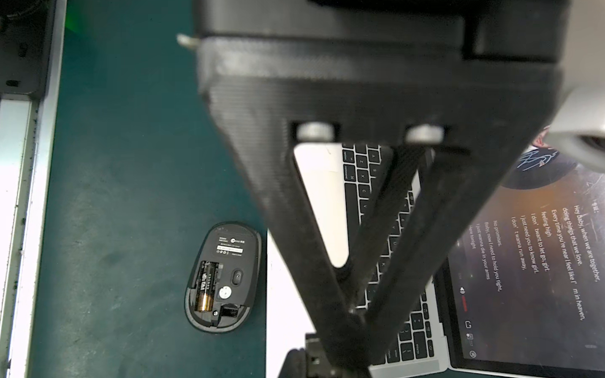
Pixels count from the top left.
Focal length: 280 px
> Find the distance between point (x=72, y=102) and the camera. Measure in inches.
Approximately 12.1 inches
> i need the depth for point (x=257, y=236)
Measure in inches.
Approximately 11.8 inches
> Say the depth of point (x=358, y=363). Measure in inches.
Approximately 3.3 inches
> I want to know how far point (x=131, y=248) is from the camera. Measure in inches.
Approximately 10.9 inches
